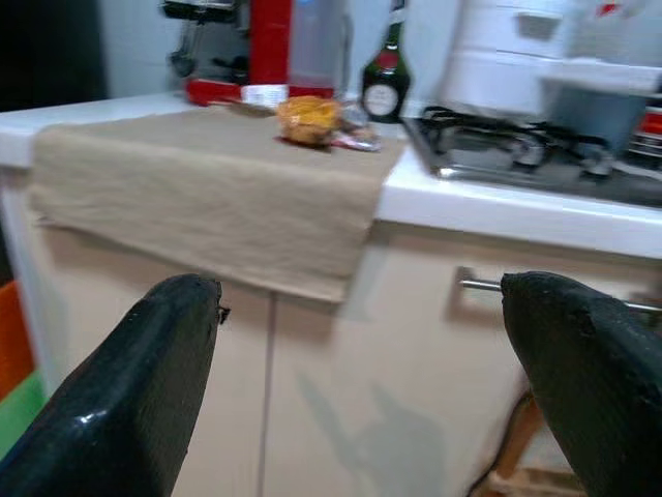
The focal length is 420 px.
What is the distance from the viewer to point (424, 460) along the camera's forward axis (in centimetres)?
53.0

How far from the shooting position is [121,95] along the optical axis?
894 mm

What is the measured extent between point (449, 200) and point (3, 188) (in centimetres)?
45.9

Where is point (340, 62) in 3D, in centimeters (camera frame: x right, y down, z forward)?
(1.7, -31.4, 71.6)

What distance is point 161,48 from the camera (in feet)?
2.808

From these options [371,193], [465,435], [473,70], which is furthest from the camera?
[473,70]

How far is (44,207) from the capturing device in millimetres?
415

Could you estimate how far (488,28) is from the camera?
0.613m

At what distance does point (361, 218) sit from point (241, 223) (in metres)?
0.113

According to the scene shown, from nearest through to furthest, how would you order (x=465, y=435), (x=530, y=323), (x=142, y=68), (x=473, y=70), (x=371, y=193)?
(x=530, y=323)
(x=371, y=193)
(x=465, y=435)
(x=473, y=70)
(x=142, y=68)

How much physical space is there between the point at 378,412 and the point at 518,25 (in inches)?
22.16

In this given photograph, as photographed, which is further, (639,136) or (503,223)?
(639,136)

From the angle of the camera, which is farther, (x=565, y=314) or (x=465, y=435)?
(x=465, y=435)

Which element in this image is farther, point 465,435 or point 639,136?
point 639,136

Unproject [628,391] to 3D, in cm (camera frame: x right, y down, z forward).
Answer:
(4.3, 2.1, 6.1)

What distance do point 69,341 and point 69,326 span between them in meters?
0.024

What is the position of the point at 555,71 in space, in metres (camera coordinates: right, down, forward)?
(0.327, -0.253, 0.605)

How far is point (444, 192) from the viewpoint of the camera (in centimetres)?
38.4

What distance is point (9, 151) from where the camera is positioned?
0.419 meters

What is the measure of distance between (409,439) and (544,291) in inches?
19.40

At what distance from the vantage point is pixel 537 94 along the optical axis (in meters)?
0.624

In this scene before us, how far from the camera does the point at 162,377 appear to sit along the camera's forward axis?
0.214 ft

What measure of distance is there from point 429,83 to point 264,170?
577mm
